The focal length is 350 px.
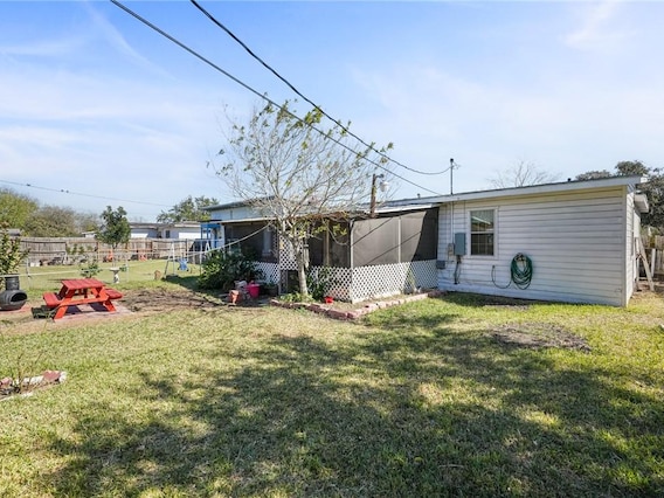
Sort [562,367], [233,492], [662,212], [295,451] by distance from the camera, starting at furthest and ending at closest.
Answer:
[662,212] → [562,367] → [295,451] → [233,492]

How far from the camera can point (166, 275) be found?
48.4 feet

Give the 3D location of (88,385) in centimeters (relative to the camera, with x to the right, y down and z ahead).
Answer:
(-262, 146, 379)

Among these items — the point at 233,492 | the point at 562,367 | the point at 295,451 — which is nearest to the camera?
the point at 233,492

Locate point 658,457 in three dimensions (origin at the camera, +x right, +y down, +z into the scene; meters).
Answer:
(2.26, 1.44, 2.39)

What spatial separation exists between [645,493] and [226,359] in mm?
4124

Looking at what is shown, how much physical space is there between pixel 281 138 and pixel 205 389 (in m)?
5.85

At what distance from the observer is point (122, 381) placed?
388 cm

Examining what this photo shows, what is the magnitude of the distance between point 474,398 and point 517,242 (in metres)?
6.66

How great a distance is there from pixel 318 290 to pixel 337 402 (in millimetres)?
5259

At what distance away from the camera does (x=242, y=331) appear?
598cm

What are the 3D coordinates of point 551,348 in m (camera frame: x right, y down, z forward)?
(2.97, 1.35, 4.69)

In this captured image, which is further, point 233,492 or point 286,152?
point 286,152

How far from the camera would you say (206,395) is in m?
3.52

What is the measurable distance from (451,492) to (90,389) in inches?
141

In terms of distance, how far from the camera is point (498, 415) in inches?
118

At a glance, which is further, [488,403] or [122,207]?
[122,207]

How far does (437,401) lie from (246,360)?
2.46 m

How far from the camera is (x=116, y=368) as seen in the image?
168 inches

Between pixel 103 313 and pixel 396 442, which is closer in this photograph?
pixel 396 442

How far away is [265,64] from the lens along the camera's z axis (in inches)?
197

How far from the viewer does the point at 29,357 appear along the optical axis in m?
4.73

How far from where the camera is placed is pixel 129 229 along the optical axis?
2187 cm
